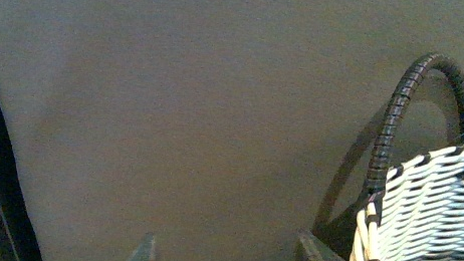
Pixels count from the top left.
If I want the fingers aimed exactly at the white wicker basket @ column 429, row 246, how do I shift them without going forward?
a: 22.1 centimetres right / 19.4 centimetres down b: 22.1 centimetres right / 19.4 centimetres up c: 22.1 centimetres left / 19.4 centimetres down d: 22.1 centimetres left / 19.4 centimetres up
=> a
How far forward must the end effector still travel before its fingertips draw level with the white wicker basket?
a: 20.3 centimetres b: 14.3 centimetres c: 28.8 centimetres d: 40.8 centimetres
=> a
